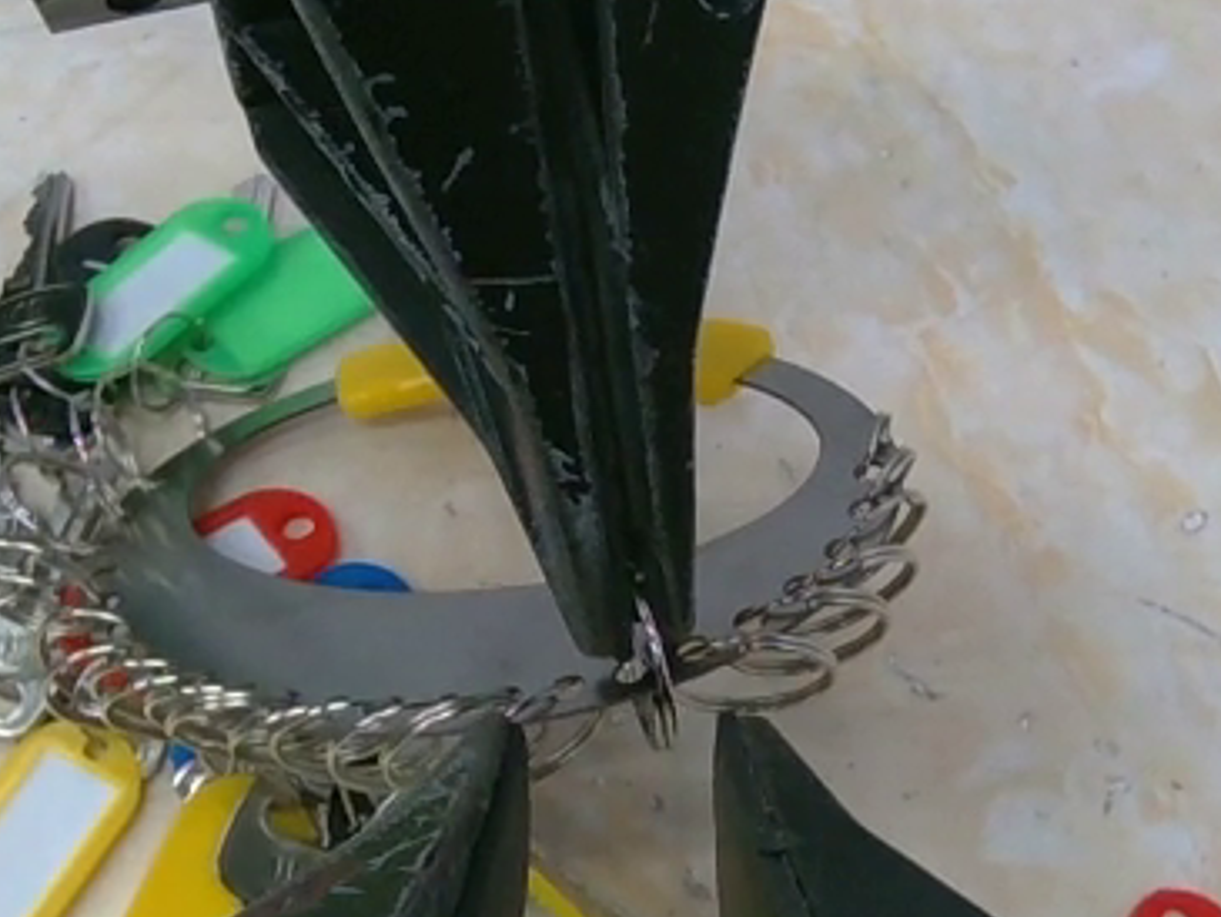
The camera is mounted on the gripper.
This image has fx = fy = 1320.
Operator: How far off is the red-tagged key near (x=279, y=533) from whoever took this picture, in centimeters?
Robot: About 22.8 cm.
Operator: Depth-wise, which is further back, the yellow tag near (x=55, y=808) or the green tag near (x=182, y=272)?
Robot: The green tag lies farther out.
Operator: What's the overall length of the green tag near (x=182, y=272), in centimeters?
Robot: My estimate is 4.8 cm.
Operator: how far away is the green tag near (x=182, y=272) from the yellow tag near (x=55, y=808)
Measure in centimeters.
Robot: Roughly 9.9 cm.
